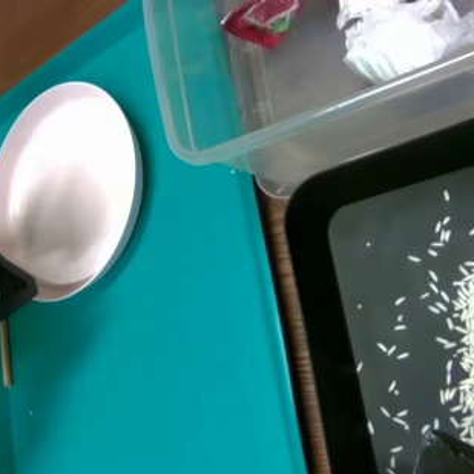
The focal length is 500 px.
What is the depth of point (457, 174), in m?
0.257
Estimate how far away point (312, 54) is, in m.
0.315
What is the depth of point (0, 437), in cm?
45.8
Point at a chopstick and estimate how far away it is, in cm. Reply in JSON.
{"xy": [6, 362], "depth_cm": 46.6}
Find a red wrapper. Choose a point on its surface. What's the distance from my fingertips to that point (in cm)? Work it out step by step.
Where the fingertips would meet: pixel (174, 457), depth ≈ 9.5 cm
Red wrapper: pixel (256, 28), depth ≈ 30.4 cm
Forward = object depth − fingertip depth = 30.4 − 9.5 = 20.9 cm
Right of the fingertips ≈ 5.0 cm
Down from the fingertips ≈ -18.6 cm
Straight-line distance = √(forward² + right² + down²) = √(20.9² + 5.0² + (-18.6)²) = 28.4 cm
